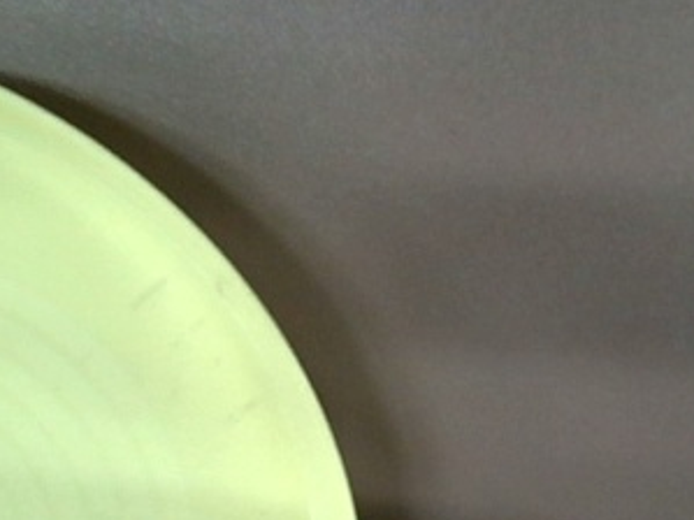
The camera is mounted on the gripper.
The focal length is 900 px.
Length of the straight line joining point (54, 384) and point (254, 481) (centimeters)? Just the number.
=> 3.9
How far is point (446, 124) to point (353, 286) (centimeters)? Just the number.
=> 3.3
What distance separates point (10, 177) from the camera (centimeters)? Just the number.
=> 15.9
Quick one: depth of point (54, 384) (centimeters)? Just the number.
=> 16.8
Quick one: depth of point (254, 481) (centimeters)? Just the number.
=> 16.3
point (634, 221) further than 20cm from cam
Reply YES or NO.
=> NO
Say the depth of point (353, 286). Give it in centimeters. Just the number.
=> 16.2
